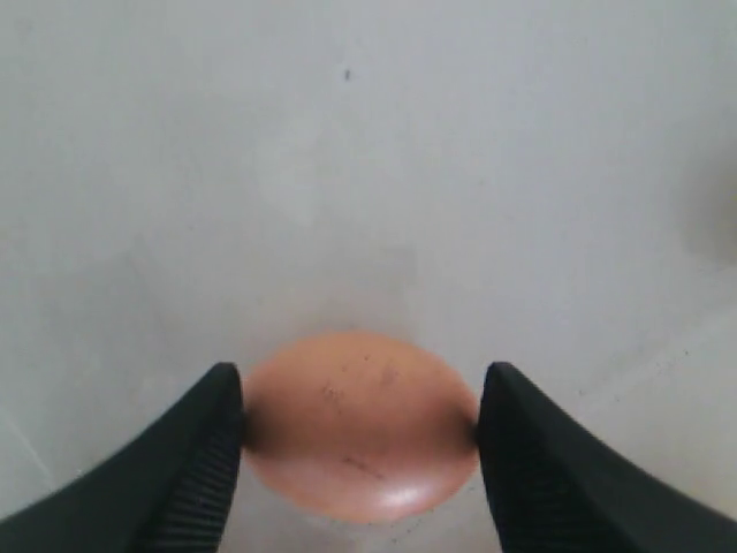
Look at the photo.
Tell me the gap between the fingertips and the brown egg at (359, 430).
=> 0.011 metres away.
